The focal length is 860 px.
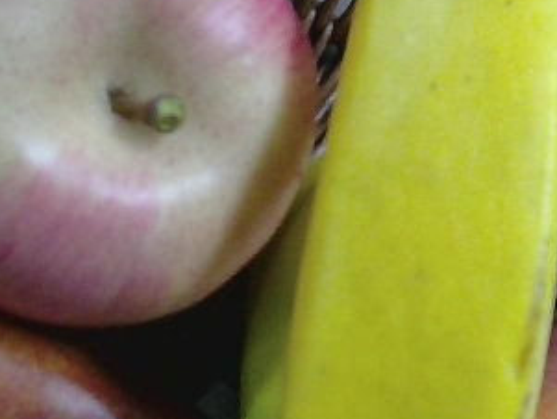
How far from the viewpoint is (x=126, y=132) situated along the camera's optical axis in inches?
5.29

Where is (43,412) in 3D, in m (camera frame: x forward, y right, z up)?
(0.141, -0.039, -0.034)

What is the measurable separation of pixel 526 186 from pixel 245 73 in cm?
5.5

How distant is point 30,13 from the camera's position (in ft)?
0.41

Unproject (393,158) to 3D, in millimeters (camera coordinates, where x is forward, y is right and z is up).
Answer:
(107, 14, 6)

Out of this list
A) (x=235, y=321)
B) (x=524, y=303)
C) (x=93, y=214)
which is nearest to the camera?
(x=524, y=303)

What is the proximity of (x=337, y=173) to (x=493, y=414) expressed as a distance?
36 mm

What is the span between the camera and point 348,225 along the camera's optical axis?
0.11 m

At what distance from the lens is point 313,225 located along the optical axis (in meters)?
0.11

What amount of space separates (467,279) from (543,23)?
0.03 metres

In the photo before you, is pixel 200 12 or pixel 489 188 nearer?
pixel 489 188

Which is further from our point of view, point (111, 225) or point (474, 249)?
point (111, 225)

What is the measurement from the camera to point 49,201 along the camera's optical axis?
0.13 meters

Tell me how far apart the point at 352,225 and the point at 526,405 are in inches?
1.22

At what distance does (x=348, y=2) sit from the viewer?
0.695 feet

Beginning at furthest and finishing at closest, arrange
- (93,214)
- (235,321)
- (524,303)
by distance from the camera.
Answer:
(235,321)
(93,214)
(524,303)

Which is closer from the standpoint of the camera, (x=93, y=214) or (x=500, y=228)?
(x=500, y=228)

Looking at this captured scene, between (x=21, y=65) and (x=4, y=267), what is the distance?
0.103 feet

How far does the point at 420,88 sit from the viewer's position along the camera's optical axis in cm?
10.7

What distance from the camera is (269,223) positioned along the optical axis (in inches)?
5.91

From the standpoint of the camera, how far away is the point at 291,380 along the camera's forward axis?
0.372ft

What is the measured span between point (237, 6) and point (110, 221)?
0.134ft

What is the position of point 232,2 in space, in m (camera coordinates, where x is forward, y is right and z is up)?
(0.141, -0.008, 0.034)
